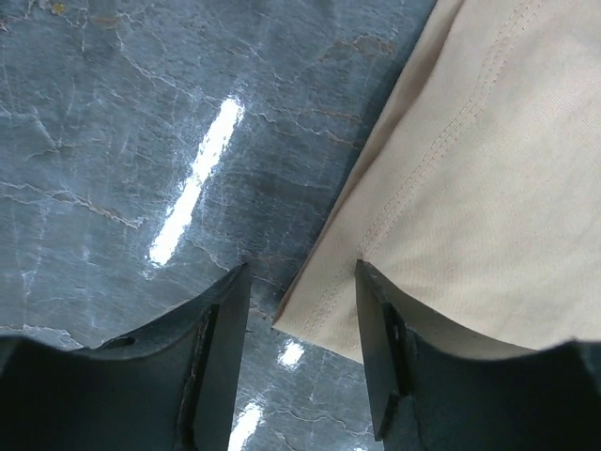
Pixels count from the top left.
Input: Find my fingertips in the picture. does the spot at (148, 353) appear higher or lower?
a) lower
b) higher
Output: a) lower
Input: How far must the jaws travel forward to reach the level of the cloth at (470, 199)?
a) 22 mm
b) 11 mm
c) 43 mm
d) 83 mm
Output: a) 22 mm
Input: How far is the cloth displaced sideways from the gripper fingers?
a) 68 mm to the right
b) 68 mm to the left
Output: a) 68 mm to the right
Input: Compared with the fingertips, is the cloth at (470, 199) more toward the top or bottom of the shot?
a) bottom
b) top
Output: b) top
